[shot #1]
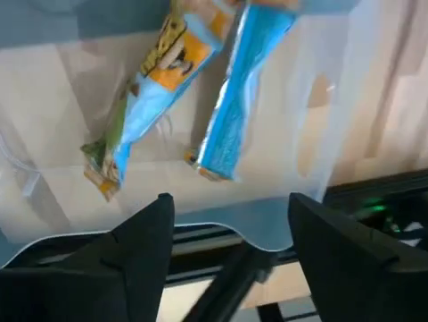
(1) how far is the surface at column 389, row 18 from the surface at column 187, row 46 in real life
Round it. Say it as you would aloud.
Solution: Fourteen centimetres.
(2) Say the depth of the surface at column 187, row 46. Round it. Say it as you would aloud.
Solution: Fourteen centimetres.
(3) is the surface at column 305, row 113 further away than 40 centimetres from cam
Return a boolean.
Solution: False
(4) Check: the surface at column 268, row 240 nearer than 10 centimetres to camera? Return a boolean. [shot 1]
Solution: False
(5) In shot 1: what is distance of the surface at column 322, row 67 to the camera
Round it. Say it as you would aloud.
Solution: Twenty centimetres.
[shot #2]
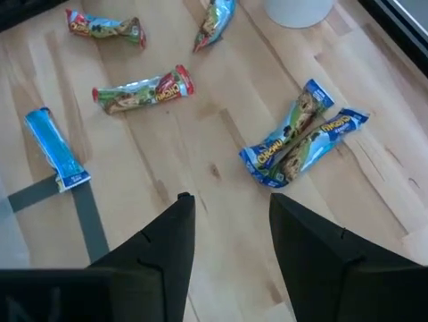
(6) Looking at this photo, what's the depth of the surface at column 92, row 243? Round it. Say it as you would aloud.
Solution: Thirty-three centimetres.
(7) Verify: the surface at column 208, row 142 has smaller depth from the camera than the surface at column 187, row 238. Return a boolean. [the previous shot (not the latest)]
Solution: True
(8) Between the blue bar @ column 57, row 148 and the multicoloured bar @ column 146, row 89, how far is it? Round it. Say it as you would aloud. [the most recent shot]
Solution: Thirteen centimetres.
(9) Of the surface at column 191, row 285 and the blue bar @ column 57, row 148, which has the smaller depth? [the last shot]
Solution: The surface at column 191, row 285.
